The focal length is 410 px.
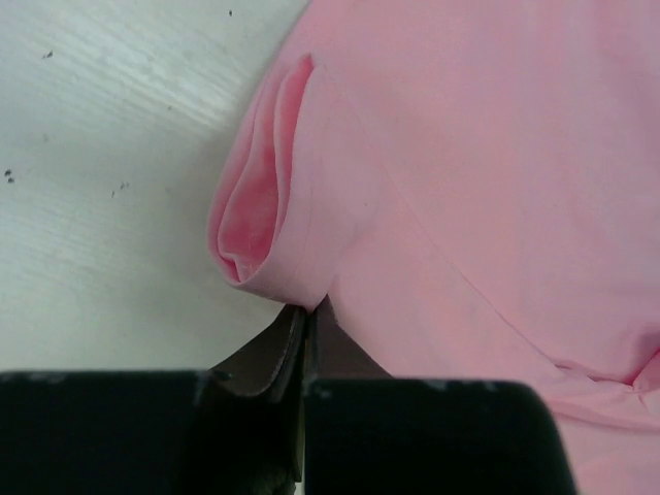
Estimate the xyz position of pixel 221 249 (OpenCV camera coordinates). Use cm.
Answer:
(-4.8, -0.1, 18.1)

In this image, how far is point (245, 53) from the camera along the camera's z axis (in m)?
0.181

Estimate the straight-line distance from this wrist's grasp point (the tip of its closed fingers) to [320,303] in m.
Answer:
0.022

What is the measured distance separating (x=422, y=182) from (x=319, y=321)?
0.134 metres

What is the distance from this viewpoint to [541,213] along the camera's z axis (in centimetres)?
24.4

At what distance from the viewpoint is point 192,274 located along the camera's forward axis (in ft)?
0.648

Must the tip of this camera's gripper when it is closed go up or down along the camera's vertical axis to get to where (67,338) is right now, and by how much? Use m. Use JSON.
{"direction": "down", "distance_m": 0.023}

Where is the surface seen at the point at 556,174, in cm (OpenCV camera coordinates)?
(13.7, -4.6, 24.0)

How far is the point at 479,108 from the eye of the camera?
0.216 m

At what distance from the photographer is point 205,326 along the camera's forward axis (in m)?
0.206

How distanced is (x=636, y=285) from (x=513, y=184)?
5.21 inches

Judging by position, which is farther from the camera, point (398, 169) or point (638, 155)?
point (638, 155)

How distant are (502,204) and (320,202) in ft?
0.384

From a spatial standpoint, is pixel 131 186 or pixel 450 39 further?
pixel 450 39

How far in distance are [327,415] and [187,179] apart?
0.572 feet

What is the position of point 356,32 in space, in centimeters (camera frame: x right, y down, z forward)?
(1.3, -10.4, 19.0)

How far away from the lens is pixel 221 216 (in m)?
0.184

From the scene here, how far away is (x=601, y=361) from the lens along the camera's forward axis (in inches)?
11.23

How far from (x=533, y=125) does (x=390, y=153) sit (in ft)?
0.291

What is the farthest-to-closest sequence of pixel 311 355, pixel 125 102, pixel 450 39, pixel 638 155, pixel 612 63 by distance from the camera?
pixel 638 155 > pixel 612 63 > pixel 450 39 > pixel 125 102 > pixel 311 355

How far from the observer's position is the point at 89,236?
0.178 metres

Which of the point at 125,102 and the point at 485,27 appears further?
the point at 485,27

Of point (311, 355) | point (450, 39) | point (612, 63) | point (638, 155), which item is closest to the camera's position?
point (311, 355)

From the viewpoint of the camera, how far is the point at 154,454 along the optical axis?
0.029 m

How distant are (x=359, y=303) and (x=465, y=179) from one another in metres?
0.090

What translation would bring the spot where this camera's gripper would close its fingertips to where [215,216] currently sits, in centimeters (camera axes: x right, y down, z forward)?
(-4.6, -3.3, 3.4)

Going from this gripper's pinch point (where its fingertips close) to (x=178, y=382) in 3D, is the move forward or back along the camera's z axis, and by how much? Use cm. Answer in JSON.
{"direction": "back", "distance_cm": 11.7}
